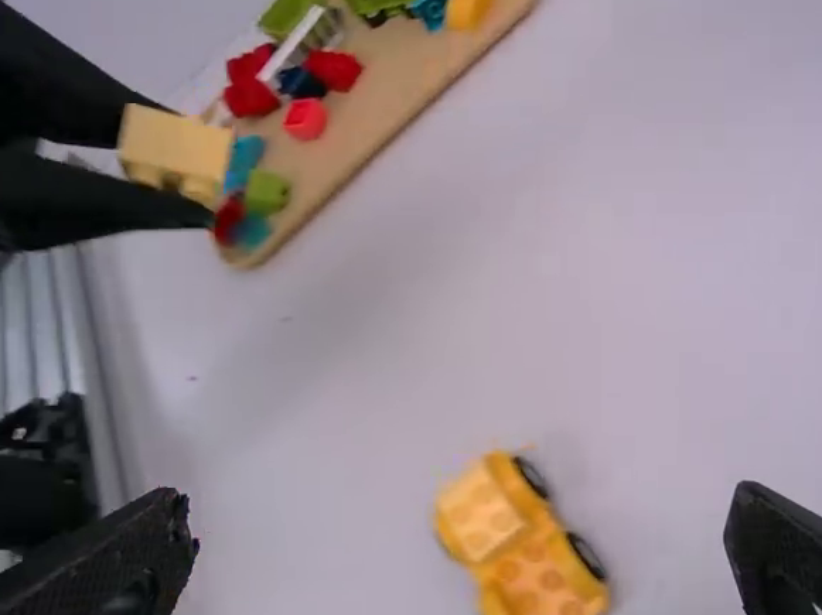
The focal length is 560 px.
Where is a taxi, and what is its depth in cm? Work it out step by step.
Position in the image: (522, 547)
Endpoints: (474, 584), (561, 523)
Size in pixels = sqrt((561 - 474)**2 + (584 - 523)**2) = 106 px
Real size ~ 5.5 cm
Depth = focal length * real size / size in pixels = 560 * 5.5 / 106 = 29.1 cm
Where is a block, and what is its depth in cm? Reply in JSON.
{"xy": [177, 153], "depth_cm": 17.8}
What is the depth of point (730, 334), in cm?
29.5
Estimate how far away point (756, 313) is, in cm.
29.4
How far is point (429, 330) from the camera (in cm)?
38.5
